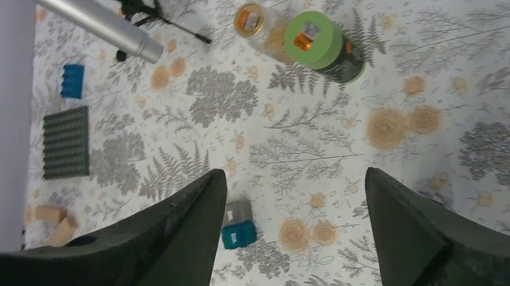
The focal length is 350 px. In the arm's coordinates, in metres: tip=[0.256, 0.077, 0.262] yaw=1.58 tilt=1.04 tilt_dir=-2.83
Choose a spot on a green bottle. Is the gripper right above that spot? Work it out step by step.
Green bottle: pixel (318, 46)
Where the gripper would land: (408, 167)
Gap right in the picture: about -0.055 m
Gap up in the picture: about 0.111 m
Picture right, in the arm's axes = (cos(yaw), sin(yaw)) = (cos(1.58), sin(1.58)) = (-0.009, 1.000)
Picture up, in the arm's axes = (-sin(yaw), cos(yaw)) = (-1.000, -0.009)
Move = gap right * picture right + gap up * picture up = -0.055 * (-0.009, 1.000) + 0.111 * (-1.000, -0.009) = (-0.111, -0.056) m
Target = tip + move = (0.256, 0.077) + (-0.111, -0.056) = (0.145, 0.021) m
Length of the move = sqrt((-0.111)^2 + (-0.056)^2) = 0.124 m
Lined up (within 0.02 m)? 0.124 >= 0.02, so no
